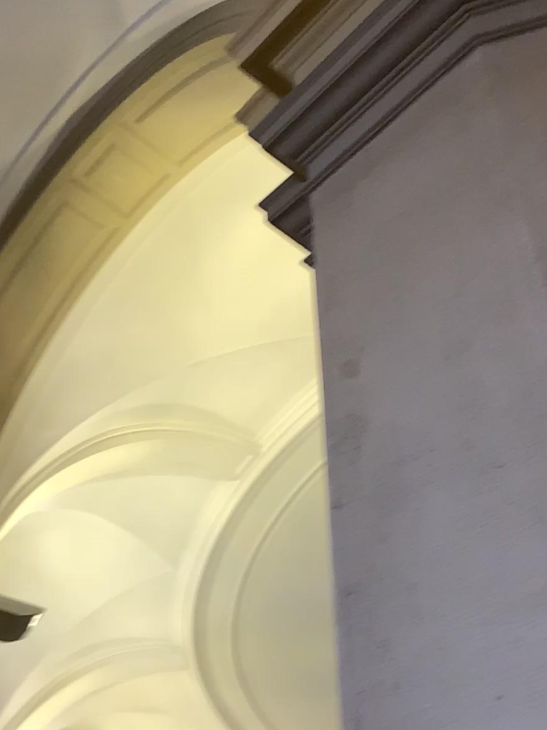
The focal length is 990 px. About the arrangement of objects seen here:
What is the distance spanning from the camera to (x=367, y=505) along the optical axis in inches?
73.4

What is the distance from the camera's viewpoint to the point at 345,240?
2.41 meters

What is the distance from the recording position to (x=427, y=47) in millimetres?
2470

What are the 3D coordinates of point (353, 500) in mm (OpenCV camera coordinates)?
(155, 260, 1899)

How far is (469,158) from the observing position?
2156 millimetres

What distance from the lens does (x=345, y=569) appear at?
1.82 m

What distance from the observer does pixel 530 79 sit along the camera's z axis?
7.22 ft

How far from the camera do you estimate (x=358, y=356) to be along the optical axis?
83.0 inches

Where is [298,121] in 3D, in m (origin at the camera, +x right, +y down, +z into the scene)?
(0.07, -0.67, 2.75)

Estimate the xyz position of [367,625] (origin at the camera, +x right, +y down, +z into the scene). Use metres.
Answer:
(0.16, 0.45, 1.71)

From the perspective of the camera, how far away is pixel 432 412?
1.84 meters

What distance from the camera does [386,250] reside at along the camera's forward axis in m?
2.23
